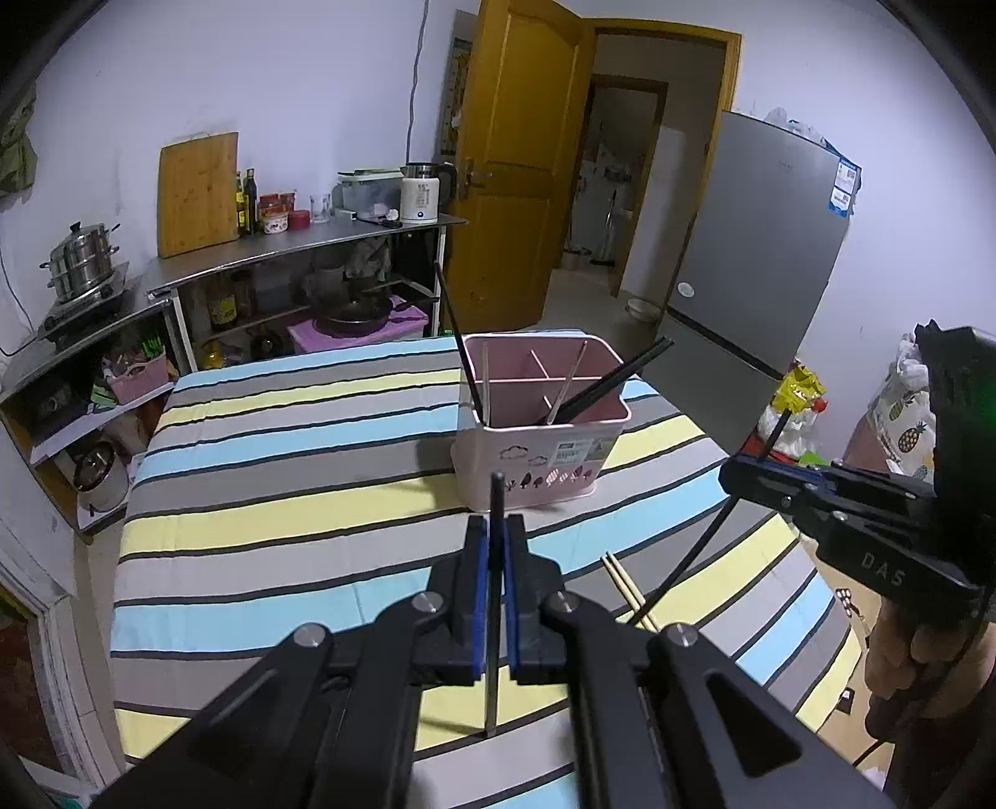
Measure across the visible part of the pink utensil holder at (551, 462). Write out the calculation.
Real span ≈ 16.8 cm
Edges: (541, 334), (541, 504)
Apparent span = 504 - 334 = 170 px
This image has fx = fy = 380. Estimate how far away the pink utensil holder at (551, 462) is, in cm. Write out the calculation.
Distance = focal length × real span / apparent span = 380 × 16.8 / 170 = 37.6 cm
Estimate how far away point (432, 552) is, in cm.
32.3
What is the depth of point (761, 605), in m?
0.300
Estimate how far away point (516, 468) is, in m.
0.343
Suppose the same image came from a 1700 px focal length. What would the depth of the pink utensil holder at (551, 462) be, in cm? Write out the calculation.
Distance = focal length × real span / apparent span = 1700 × 16.8 / 170 = 168.0 cm
